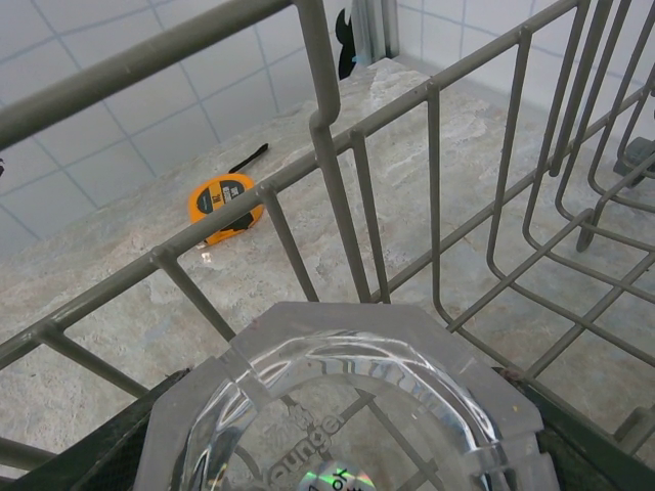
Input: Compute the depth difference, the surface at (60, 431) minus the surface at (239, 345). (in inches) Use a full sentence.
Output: Along the depth axis, the surface at (60, 431) lies beyond the surface at (239, 345) by 6.0 inches.
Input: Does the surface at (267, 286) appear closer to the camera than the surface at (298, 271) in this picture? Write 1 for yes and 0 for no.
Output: 0
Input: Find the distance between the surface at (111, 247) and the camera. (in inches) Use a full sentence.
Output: Measured from the camera, the surface at (111, 247) is 13.6 inches away.
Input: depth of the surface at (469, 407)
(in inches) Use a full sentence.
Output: The surface at (469, 407) sits 3.1 inches from the camera.
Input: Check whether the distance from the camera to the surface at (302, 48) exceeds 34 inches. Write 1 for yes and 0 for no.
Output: 0
